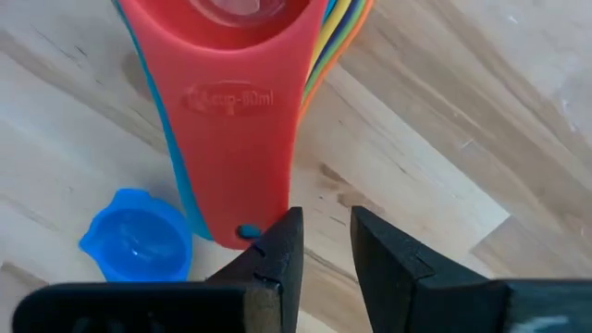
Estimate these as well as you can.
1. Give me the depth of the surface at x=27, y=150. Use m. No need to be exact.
0.17m
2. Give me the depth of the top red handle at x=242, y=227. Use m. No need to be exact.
0.11m
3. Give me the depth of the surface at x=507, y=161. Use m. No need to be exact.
0.16m
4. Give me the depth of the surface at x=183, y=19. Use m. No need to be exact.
0.08m
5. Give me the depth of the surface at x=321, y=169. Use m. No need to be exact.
0.17m
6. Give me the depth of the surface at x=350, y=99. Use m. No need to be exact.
0.15m
